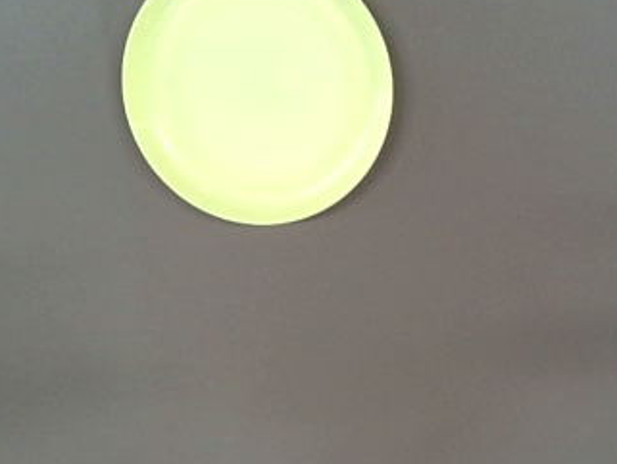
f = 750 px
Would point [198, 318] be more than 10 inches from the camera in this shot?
yes
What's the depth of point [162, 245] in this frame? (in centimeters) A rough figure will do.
around 57 centimeters
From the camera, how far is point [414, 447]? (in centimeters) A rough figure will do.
around 60 centimeters
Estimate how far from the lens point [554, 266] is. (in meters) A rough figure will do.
around 0.55 meters
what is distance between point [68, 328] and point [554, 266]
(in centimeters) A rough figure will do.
around 38 centimeters
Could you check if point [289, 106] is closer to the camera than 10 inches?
no
